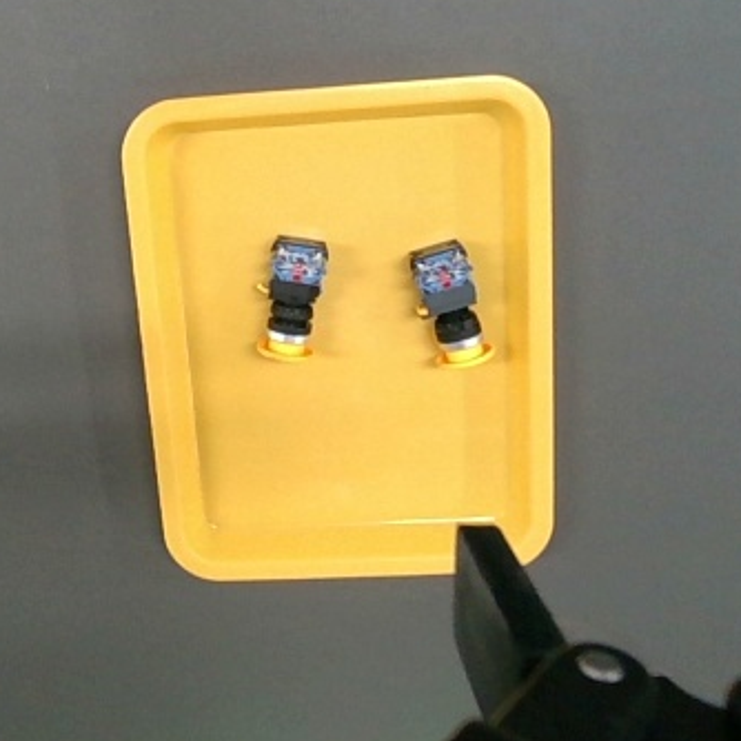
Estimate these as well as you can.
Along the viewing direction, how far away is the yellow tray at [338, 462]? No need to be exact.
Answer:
It's roughly 24 inches from the lens.
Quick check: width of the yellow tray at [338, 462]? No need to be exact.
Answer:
About 10 inches across.
